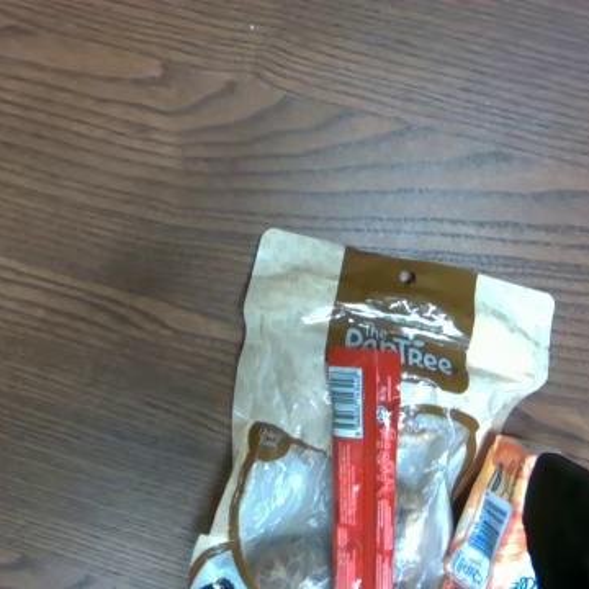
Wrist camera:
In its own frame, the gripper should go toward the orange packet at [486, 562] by twelve centimetres to the right and fifteen centimetres down.
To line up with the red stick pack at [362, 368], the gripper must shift right.
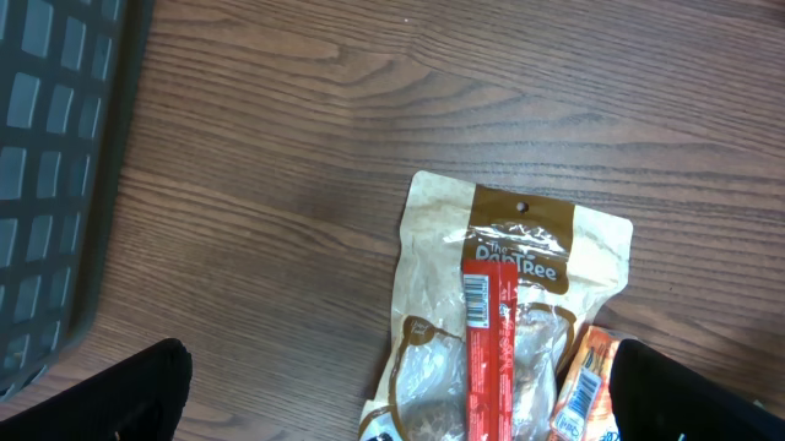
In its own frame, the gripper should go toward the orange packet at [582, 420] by twelve centimetres to the right and fifteen centimetres down.
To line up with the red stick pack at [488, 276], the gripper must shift right.
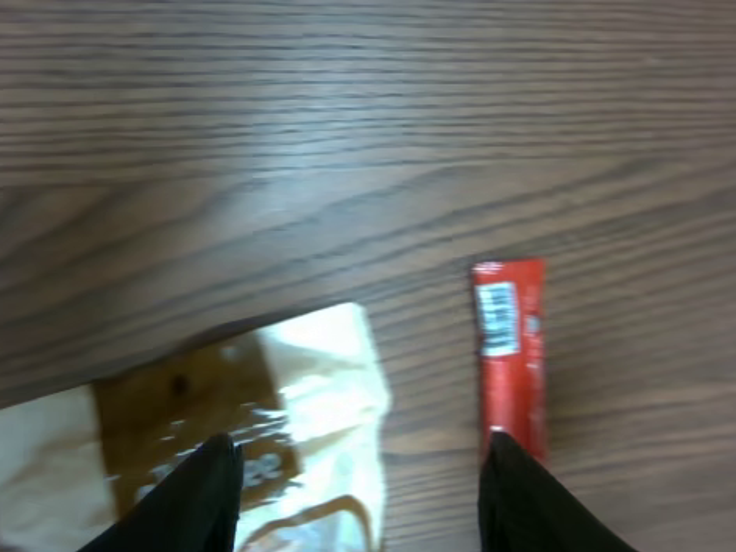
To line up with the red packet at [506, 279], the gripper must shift right.
